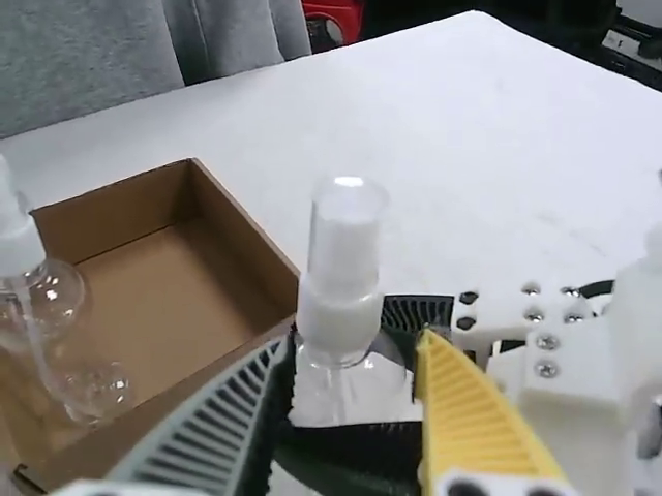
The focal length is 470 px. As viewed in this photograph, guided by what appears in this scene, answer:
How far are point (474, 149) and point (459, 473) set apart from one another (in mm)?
402

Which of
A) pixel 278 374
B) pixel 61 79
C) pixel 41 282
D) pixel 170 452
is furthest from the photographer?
pixel 61 79

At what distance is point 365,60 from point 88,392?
44.9 cm

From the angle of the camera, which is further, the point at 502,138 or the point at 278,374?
the point at 502,138

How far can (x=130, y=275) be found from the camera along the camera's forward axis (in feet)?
1.099

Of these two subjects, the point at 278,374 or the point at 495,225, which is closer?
the point at 278,374

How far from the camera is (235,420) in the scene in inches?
3.72

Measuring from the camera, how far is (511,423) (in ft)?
0.297

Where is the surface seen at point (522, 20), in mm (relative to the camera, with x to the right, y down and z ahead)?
(623, -747, 1527)

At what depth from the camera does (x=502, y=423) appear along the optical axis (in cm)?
9.1

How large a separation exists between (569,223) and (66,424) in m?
0.379

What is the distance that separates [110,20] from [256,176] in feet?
0.702

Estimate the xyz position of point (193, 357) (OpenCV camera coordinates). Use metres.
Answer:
(-0.087, 0.068, 0.295)

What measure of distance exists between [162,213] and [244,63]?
0.839ft

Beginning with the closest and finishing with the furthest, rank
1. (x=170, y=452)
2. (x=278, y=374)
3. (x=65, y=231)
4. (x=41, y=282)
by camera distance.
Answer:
(x=170, y=452) < (x=278, y=374) < (x=41, y=282) < (x=65, y=231)

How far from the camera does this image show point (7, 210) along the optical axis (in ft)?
0.596

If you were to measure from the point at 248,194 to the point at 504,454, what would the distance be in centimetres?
33.2

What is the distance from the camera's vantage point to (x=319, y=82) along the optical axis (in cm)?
51.3

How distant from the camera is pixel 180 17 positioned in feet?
1.630

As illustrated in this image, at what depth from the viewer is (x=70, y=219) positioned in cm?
32.2

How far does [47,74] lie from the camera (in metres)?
0.438

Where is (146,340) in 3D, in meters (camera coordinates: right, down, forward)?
(-0.119, 0.059, 0.301)

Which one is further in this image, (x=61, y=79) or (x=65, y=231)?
(x=61, y=79)
